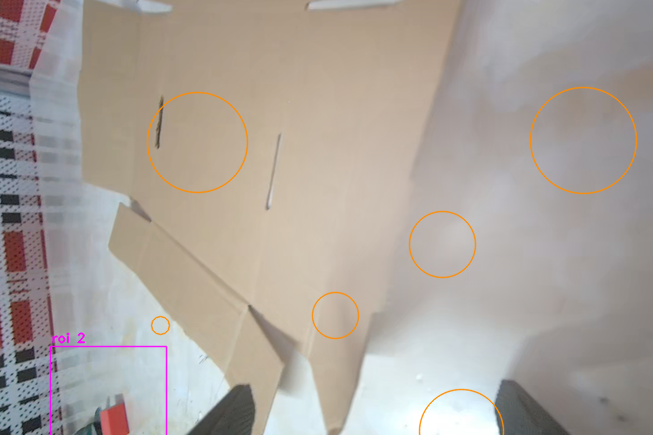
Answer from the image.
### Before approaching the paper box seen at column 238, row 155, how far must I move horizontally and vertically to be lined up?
The offset is 7.6 cm left and 4.5 cm up.

